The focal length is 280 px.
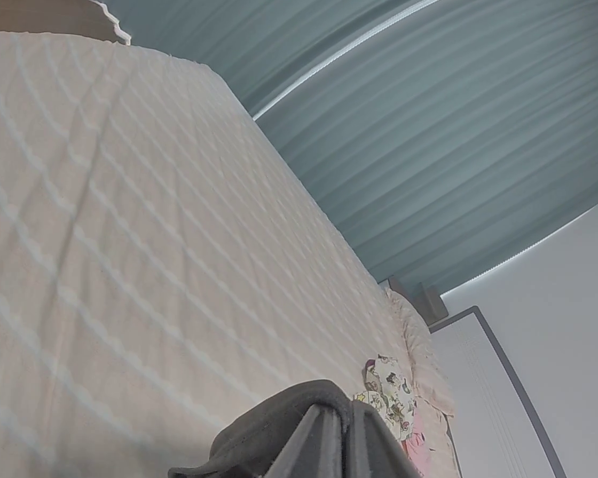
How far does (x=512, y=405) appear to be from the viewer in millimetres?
929

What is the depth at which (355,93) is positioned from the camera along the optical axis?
1.474 meters

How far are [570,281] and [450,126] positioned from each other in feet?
3.996

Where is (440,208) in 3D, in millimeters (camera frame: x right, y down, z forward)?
(922, -212, 1671)

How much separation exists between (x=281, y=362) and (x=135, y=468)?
341mm

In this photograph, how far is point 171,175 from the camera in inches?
22.61

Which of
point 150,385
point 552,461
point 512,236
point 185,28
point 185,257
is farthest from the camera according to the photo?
point 512,236

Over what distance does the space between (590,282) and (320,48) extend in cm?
208.1

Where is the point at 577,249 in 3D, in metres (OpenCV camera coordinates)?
(1.834, 0.029, 1.282)

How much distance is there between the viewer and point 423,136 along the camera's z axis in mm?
1504

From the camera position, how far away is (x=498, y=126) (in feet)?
4.511

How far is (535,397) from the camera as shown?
88.0cm

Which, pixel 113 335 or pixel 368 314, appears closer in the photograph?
pixel 113 335

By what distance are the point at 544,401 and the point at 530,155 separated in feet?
4.886

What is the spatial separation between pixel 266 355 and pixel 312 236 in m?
0.642

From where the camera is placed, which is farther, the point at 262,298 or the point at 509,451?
the point at 509,451

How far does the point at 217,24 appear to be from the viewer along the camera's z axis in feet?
4.650

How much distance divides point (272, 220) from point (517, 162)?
1.642m

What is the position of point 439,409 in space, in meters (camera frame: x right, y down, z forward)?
(0.685, 0.857, 1.119)

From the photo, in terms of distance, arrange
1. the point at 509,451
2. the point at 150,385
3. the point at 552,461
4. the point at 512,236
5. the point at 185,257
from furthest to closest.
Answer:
the point at 512,236 > the point at 509,451 > the point at 552,461 > the point at 185,257 > the point at 150,385

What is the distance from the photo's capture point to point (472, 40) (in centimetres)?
121.1

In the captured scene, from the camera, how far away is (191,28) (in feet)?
4.732
